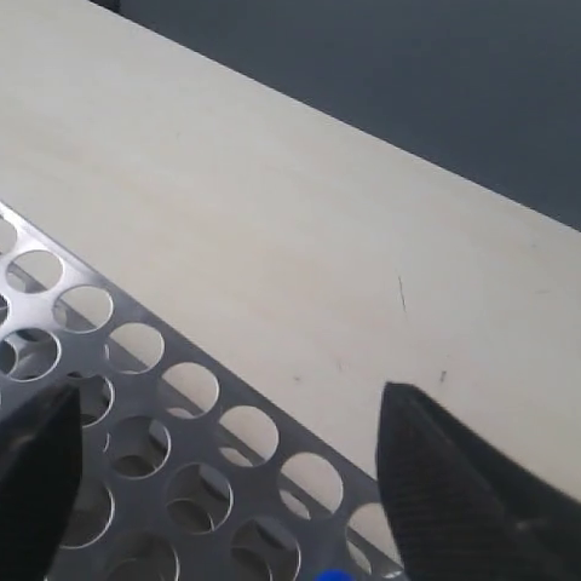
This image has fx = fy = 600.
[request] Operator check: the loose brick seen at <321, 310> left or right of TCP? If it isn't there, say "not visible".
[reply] not visible
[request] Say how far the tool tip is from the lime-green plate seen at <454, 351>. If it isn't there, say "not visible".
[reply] not visible
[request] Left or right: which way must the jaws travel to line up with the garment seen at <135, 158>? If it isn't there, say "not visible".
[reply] not visible
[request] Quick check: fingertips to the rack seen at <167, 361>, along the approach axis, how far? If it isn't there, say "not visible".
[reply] 9.3 centimeters
